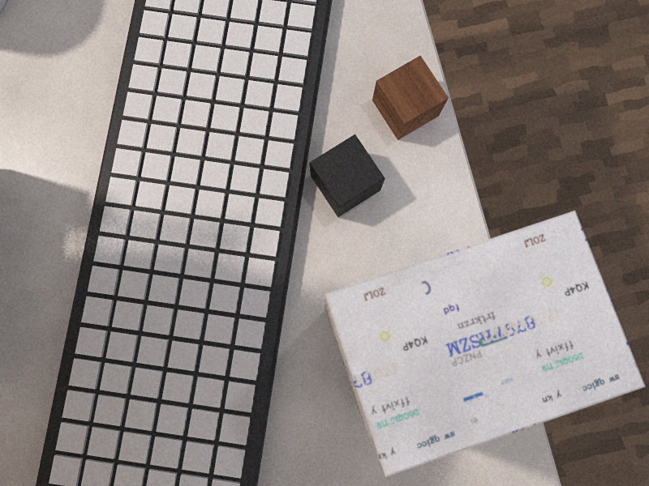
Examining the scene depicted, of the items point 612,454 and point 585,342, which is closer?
point 585,342

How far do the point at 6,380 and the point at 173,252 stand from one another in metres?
0.134

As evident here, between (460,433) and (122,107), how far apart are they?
30.0 cm

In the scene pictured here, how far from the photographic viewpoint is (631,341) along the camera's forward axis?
110.3 cm

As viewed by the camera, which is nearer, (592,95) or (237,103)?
(237,103)

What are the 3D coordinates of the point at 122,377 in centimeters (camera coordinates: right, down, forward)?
(-12.2, 8.1, 36.2)

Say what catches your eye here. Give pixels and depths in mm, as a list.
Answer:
- keyboard (189, 247): 377 mm
- box (480, 343): 205 mm

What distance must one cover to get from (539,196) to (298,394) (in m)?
0.893

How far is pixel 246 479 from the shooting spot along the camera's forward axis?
357mm

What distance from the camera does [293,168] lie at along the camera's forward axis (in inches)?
15.11

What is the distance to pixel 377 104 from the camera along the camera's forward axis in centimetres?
39.8

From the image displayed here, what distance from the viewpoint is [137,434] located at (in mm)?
358

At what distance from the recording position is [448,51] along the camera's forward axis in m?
1.184

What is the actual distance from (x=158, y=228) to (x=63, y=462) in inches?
5.88

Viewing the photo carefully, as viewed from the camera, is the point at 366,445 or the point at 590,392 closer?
the point at 590,392

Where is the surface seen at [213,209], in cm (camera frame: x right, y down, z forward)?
(-6.9, -2.1, 37.7)

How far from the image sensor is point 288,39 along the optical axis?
0.393 m

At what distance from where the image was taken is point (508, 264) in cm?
20.8
